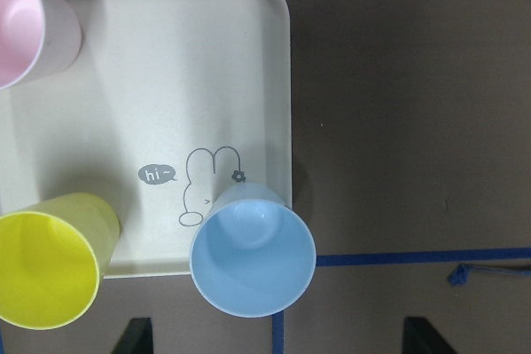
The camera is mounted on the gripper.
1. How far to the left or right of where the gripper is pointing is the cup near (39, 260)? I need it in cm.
Left 15.8 centimeters.
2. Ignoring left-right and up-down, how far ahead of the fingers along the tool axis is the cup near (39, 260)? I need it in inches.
4.8 inches.
